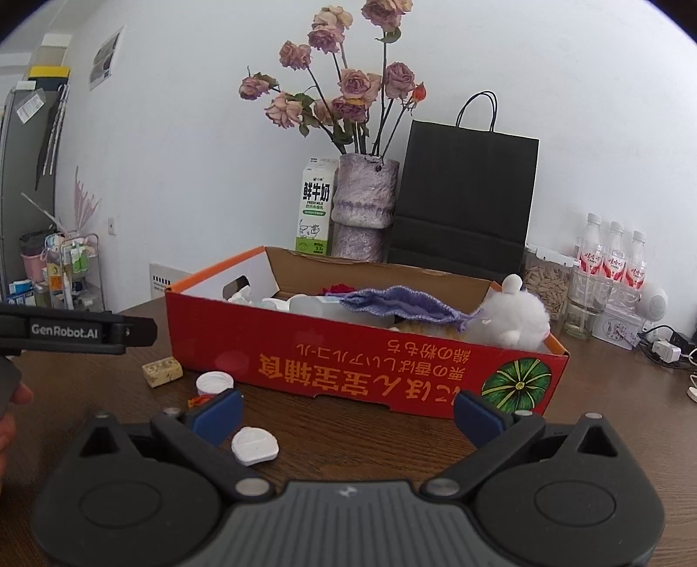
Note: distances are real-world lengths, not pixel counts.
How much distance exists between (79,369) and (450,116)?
2.508 feet

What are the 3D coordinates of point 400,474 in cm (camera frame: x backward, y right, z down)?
(-18.4, 3.2, 10.0)

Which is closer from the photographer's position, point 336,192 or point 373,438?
point 373,438

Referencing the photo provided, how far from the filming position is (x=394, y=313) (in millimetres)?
226

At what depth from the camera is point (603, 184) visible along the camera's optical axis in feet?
1.606

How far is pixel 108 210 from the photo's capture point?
1204mm

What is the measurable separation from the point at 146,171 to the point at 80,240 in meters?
0.589

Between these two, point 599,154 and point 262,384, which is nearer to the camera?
point 262,384

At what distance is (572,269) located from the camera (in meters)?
0.488

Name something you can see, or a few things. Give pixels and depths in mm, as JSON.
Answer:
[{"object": "seed jar", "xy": [547, 284], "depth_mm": 519}, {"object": "red cardboard box", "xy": [357, 362], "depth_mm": 228}, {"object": "tan soap bar", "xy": [162, 372], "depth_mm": 230}, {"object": "white lid", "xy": [254, 445], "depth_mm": 178}, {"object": "purple cloth", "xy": [392, 301], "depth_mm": 231}, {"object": "white plush toy", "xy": [519, 319], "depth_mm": 200}]

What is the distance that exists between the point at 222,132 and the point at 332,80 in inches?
15.24

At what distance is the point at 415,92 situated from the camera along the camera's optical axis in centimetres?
42.4

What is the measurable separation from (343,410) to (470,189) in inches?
18.86

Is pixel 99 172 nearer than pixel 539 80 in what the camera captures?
No

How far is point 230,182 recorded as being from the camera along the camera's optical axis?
0.868 m

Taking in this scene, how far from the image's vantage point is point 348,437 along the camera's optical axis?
21.4cm

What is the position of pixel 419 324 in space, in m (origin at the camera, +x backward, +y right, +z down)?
(-0.227, 0.050, 0.006)

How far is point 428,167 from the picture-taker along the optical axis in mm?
555
